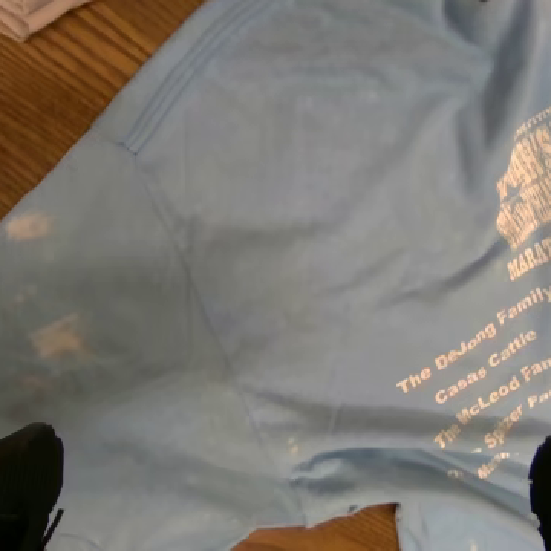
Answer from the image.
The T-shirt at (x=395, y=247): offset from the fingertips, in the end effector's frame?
right by 53 mm, then down by 33 mm, then forward by 182 mm

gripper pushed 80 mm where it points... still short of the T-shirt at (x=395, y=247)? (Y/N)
Y

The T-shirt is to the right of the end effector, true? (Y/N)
Y

